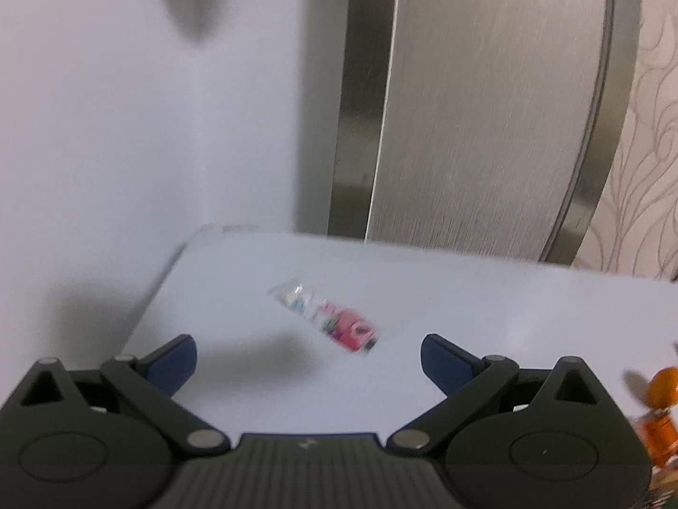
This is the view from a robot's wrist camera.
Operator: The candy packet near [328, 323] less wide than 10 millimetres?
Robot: nope
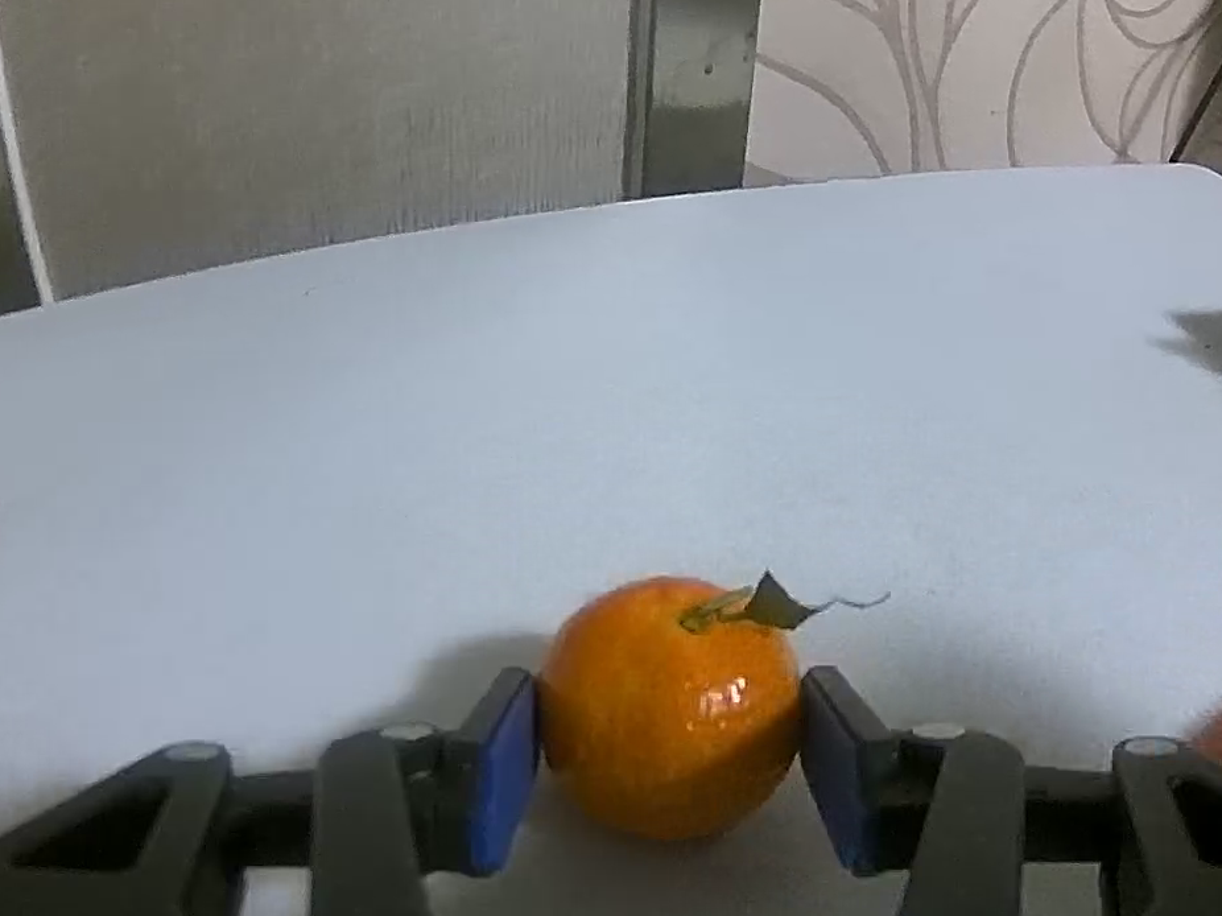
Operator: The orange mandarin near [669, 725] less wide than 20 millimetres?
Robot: nope
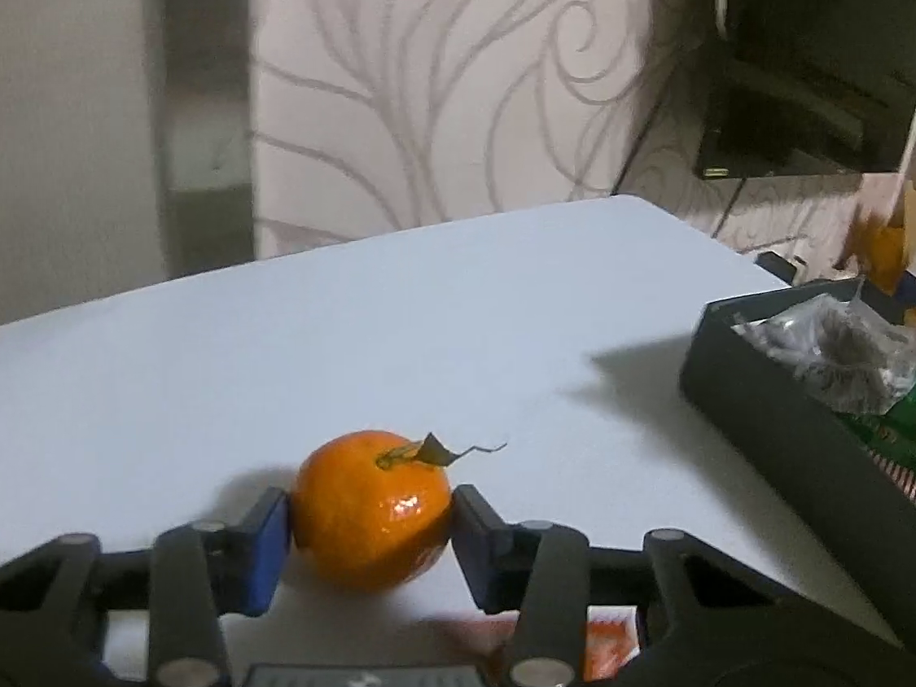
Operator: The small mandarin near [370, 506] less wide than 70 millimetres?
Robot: yep
